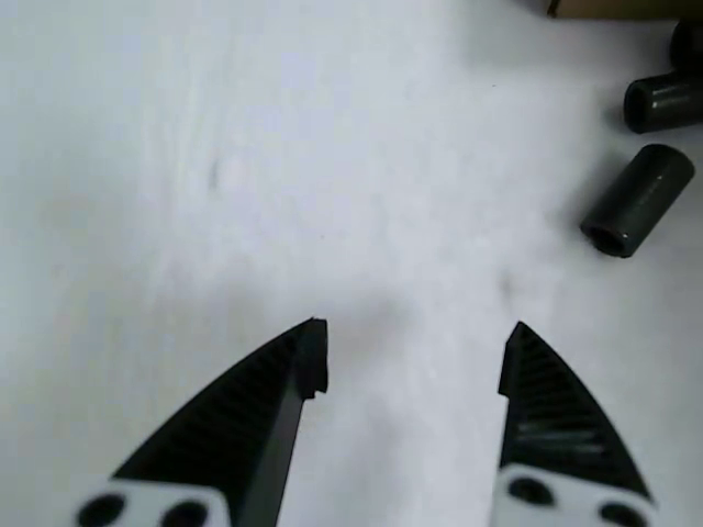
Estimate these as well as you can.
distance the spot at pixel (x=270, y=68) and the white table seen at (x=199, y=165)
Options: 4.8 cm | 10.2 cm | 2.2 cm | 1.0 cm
4.8 cm

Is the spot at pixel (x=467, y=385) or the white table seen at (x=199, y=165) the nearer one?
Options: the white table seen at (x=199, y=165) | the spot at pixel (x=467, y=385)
the spot at pixel (x=467, y=385)

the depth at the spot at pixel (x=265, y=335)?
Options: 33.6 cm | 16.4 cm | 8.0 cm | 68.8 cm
16.4 cm

